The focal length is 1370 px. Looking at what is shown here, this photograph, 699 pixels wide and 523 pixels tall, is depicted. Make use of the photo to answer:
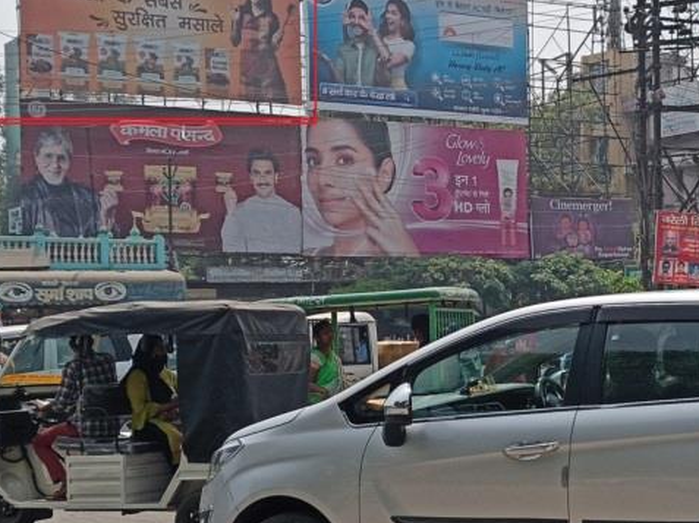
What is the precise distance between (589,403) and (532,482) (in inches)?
18.0

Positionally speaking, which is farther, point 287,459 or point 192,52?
point 192,52

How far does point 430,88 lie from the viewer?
5331cm

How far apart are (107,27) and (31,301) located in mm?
16874

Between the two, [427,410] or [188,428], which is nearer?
[427,410]

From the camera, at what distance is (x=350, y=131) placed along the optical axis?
51.0 m

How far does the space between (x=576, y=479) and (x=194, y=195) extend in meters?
42.6

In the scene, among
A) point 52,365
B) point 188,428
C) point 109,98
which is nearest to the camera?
point 188,428

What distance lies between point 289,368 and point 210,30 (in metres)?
39.6

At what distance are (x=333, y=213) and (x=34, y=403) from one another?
37.9 meters

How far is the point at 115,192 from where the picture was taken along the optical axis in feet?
154

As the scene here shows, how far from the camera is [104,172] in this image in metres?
46.8

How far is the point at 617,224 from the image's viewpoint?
5677 cm

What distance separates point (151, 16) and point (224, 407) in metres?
39.5

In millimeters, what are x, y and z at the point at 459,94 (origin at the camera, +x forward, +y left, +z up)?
(53866, -4333, 6573)

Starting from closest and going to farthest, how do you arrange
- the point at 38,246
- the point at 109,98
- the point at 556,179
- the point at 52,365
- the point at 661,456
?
the point at 661,456
the point at 52,365
the point at 38,246
the point at 109,98
the point at 556,179

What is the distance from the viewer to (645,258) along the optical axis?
30.2 metres

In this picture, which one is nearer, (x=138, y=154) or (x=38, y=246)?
(x=38, y=246)

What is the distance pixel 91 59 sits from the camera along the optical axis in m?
46.8

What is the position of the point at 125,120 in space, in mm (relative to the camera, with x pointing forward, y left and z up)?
(47517, 7592, 4780)

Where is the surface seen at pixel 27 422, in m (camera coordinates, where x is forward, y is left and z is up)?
(11.78, 2.71, -1.36)

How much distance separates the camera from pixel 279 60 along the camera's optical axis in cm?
5033

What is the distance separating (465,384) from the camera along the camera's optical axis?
6826mm
